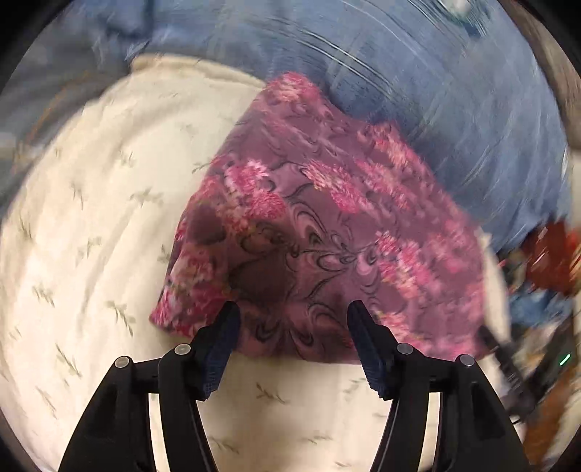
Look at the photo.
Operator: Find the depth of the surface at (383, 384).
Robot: 2.5 inches.
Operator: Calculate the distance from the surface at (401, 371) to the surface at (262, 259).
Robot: Approximately 3.2 inches.
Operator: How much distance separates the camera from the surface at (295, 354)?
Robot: That's 4.3 inches.
